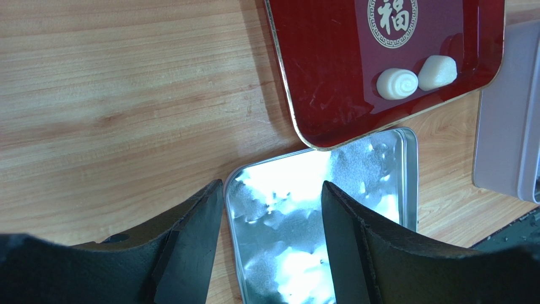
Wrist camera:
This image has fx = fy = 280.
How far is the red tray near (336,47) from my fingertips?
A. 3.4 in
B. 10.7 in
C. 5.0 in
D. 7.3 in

C

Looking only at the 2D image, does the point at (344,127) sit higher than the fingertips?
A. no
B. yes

B

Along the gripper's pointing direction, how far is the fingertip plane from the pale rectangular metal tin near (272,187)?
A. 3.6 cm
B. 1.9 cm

A

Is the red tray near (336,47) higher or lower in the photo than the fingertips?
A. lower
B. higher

B

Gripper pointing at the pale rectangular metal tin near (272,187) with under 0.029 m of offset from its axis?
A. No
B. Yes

A

